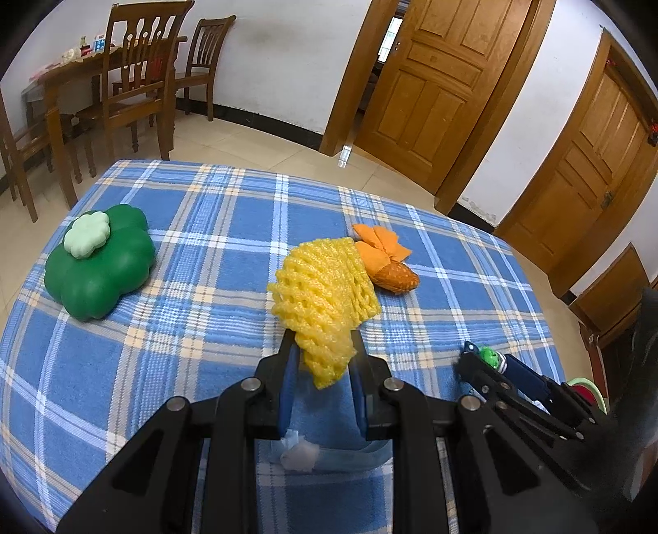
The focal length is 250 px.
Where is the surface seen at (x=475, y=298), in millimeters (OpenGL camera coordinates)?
(149, -26, -220)

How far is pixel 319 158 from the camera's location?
1.57 m

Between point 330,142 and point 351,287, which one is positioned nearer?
point 351,287

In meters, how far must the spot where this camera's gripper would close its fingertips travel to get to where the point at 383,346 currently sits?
0.05

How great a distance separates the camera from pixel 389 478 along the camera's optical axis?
10.3cm

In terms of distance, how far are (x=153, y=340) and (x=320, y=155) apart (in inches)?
67.74

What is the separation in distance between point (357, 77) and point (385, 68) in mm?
420

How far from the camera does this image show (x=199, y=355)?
123 mm

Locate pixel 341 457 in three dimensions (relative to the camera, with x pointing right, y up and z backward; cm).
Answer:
(0.7, -8.7, -9.5)

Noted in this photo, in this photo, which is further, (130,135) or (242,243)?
(130,135)

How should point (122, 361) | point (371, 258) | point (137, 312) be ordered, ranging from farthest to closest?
point (371, 258) > point (137, 312) > point (122, 361)

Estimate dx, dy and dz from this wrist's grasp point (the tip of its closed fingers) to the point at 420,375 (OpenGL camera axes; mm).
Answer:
(64, -35, -22)

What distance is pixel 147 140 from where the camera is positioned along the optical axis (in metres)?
1.27

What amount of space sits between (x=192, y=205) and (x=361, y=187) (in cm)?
137.2

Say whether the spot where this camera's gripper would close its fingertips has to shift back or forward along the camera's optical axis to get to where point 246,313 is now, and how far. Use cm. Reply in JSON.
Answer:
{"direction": "forward", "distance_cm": 1.9}

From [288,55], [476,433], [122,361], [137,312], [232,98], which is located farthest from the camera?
[232,98]

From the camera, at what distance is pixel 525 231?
1538mm

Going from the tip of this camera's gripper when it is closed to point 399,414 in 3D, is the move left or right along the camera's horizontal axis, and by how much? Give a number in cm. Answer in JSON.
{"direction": "right", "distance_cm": 2.2}

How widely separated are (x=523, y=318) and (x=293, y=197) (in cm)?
28.9

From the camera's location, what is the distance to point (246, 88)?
4.724 ft

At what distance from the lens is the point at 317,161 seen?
60.35 inches

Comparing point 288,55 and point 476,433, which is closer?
point 476,433

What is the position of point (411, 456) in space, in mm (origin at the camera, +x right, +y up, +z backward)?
(21, -45, -47)

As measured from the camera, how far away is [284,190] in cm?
24.2

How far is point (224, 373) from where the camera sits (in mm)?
122

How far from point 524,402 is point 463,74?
73.56 inches

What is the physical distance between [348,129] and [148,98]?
4.486ft
